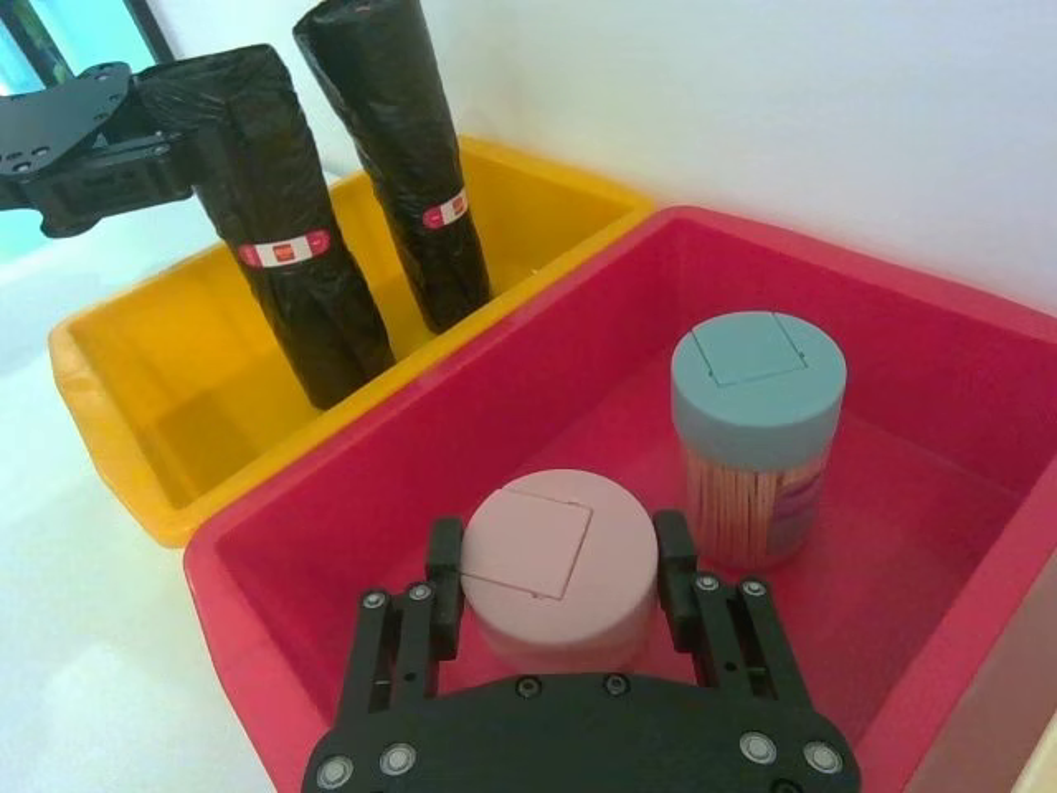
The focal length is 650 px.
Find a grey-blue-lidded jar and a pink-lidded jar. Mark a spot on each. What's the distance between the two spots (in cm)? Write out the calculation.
Grey-blue-lidded jar: at (755, 415), depth ≈ 17.4 cm
Pink-lidded jar: at (547, 615), depth ≈ 15.3 cm
Offset across the image ≈ 7.3 cm
Depth offset = 17.4 - 15.3 = 2.1 cm
Distance = sqrt(offset across the image^2 + depth offset^2) = sqrt(7.3^2 + 2.1^2) = 7.6 cm
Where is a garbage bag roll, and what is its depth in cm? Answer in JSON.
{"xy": [273, 199], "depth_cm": 24.1}
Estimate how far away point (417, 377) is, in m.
0.23
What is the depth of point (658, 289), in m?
0.28
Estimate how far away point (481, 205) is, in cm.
37.0
